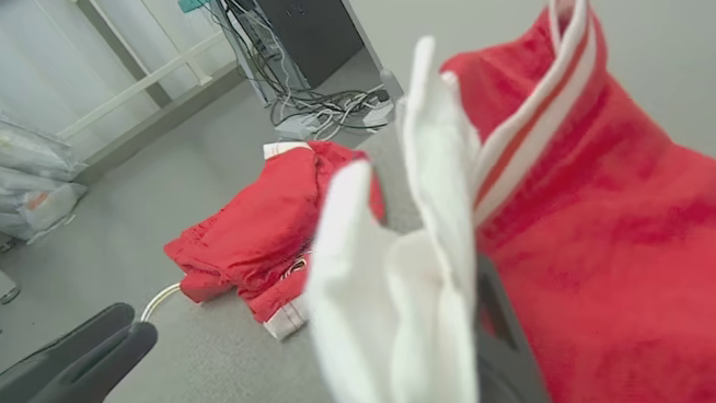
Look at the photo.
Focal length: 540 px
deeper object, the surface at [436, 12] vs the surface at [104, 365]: surface at [436, 12]
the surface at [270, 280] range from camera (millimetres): 346
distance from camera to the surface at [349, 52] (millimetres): 2348
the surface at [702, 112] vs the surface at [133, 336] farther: surface at [702, 112]
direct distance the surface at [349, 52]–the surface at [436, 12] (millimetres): 1490
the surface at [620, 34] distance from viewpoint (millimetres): 649
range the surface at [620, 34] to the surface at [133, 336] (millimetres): 653
